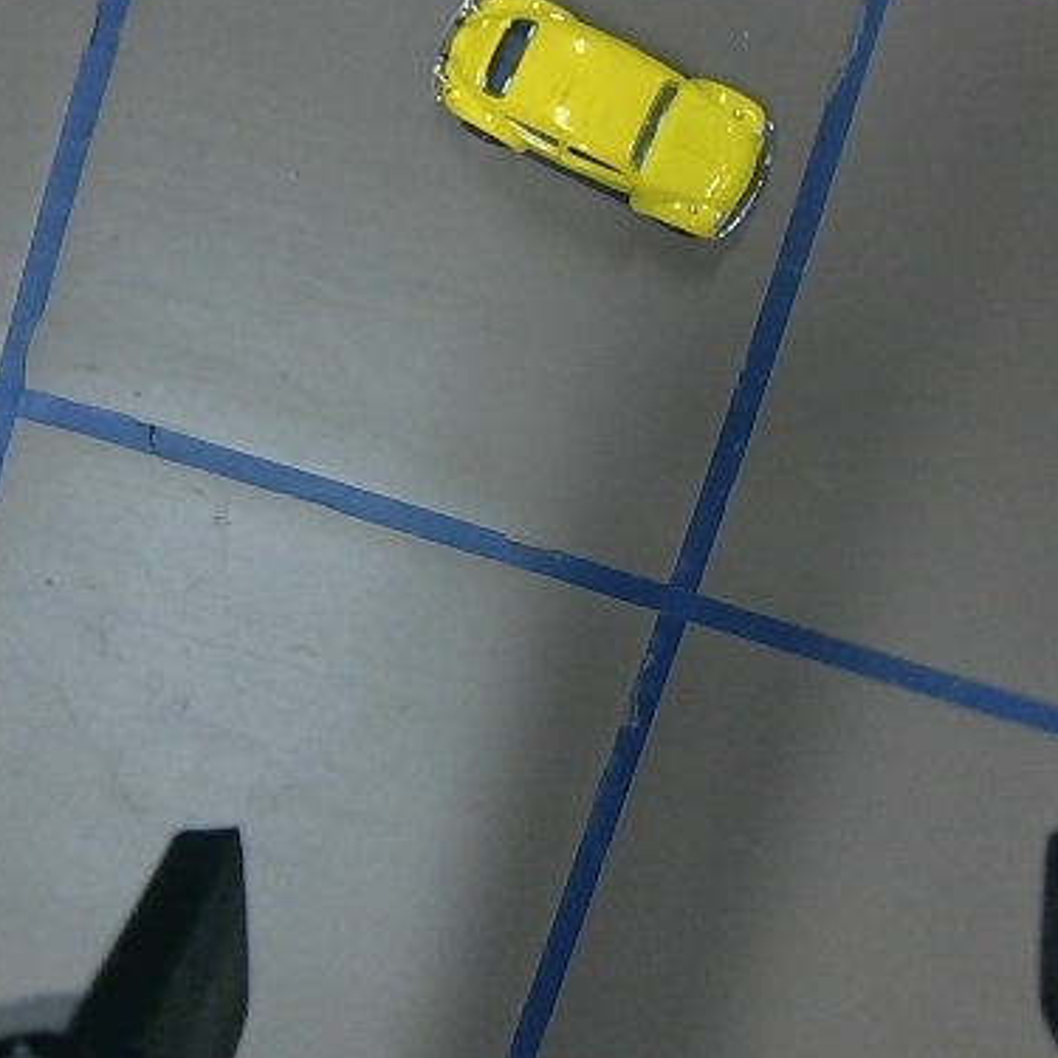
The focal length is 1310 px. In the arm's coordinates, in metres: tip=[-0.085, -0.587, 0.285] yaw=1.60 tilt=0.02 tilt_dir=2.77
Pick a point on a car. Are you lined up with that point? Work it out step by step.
Car: pixel (545, 86)
Spot straight below the gripper: (561, 490)
Gap right in the picture: about -0.004 m
Gap up in the picture: about 0.134 m
Picture right, in the arm's axes = (cos(yaw), sin(yaw)) = (cos(1.60), sin(1.60)) = (-0.029, 1.000)
Picture up, in the arm's axes = (-sin(yaw), cos(yaw)) = (-1.000, -0.029)
Move = gap right * picture right + gap up * picture up = -0.004 * (-0.029, 1.000) + 0.134 * (-1.000, -0.029) = (-0.134, -0.008) m
Goal = tip + move = (-0.085, -0.587) + (-0.134, -0.008) = (-0.219, -0.595) m
Distance to move = sqrt((-0.134)^2 + (-0.008)^2) = 0.134 m
Lined up (within 0.02 m)? 0.134 >= 0.02, so no
